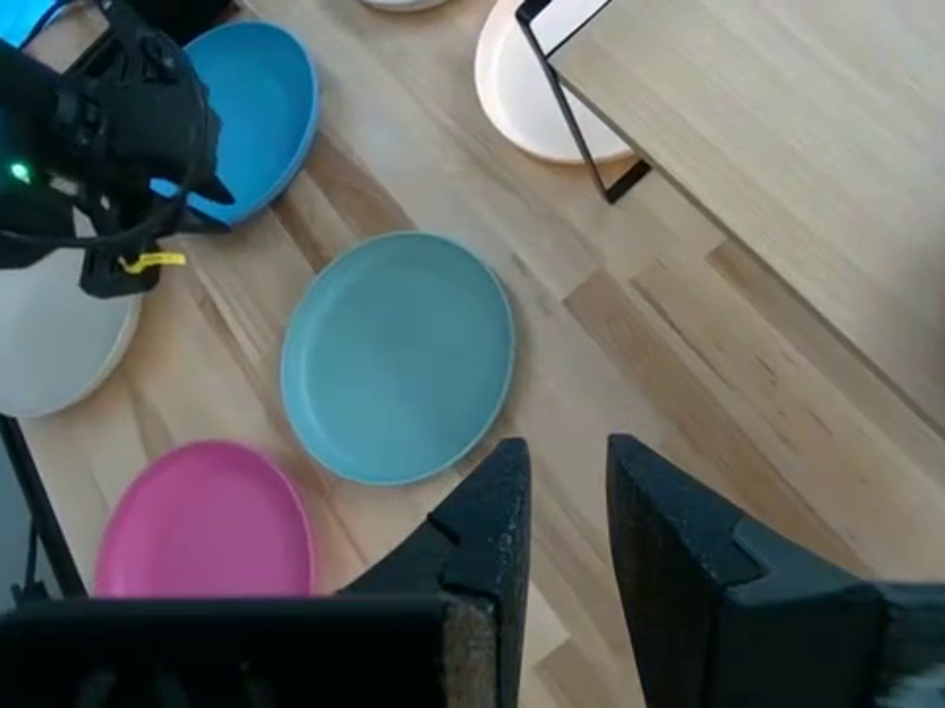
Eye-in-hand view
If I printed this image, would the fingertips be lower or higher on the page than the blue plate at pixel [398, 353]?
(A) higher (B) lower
(B)
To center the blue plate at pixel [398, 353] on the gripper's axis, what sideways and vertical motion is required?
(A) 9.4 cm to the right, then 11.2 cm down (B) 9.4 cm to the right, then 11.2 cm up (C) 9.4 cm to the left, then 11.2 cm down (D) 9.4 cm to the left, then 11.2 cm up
(C)
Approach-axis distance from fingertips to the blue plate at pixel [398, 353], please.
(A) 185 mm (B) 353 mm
(B)
